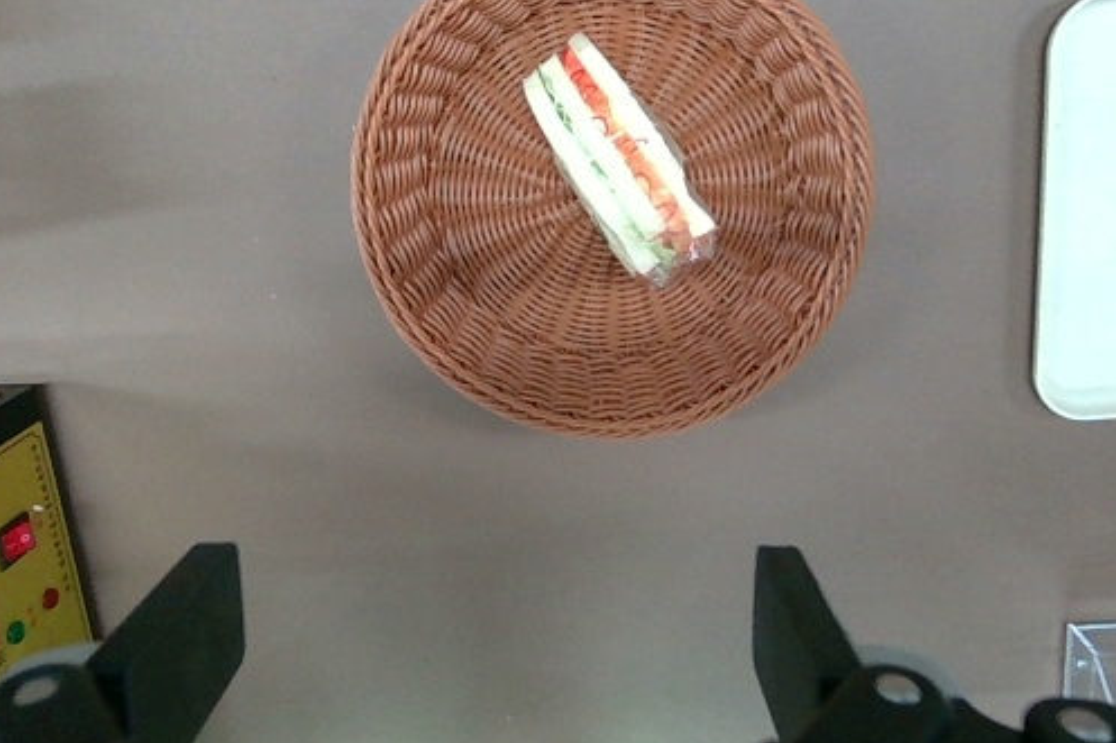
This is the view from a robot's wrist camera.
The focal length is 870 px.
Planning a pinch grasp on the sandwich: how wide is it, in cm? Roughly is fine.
Approximately 5 cm
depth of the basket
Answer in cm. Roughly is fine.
Approximately 55 cm
